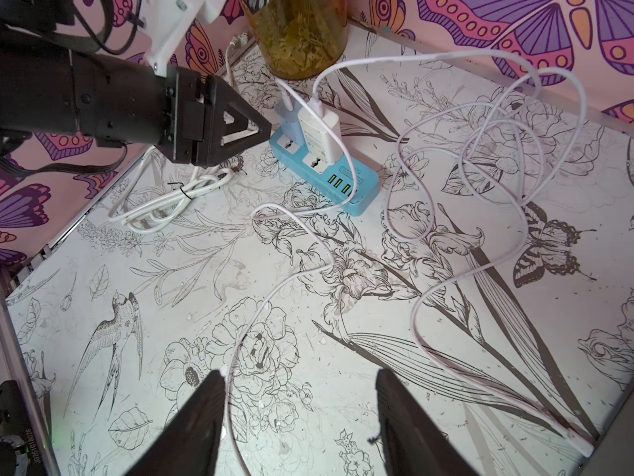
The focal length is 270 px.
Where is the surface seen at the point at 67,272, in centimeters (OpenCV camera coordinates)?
(-39.1, 5.1, 39.3)

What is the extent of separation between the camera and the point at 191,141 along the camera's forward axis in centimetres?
21.2

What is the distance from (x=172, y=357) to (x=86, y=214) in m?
0.32

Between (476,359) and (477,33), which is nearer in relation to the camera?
(476,359)

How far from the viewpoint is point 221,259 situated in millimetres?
353

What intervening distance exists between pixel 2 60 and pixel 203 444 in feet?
0.72

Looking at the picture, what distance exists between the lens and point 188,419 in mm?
70

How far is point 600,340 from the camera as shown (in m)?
0.26

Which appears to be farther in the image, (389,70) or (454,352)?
(389,70)

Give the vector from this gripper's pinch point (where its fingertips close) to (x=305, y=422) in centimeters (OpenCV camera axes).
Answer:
(-0.6, 12.7, 18.0)

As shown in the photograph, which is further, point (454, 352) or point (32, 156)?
point (32, 156)

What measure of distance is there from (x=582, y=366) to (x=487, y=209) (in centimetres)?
15.5

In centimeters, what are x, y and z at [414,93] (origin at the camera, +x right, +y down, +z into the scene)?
(13.5, -18.9, 38.3)

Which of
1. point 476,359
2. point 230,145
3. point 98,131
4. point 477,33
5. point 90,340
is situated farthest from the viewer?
point 477,33

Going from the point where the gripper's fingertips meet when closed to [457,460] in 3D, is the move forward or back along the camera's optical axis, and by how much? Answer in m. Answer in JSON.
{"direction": "back", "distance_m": 0.033}

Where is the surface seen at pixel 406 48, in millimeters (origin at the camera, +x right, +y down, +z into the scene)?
(135, -269, 412)

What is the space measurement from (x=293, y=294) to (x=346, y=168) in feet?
0.51

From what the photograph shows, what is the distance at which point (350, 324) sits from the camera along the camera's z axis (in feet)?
0.98

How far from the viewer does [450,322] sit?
28.4 cm

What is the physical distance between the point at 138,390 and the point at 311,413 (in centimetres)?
21.6

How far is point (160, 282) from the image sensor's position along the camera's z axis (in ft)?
1.17

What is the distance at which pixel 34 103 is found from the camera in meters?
0.15

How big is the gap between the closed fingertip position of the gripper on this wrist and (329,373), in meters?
0.21

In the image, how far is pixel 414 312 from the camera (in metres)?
0.29

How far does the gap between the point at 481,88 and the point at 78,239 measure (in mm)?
638

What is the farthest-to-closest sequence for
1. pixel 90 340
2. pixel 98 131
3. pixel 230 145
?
pixel 90 340
pixel 230 145
pixel 98 131

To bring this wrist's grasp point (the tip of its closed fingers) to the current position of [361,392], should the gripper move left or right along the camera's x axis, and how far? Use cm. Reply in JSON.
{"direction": "right", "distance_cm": 5.0}
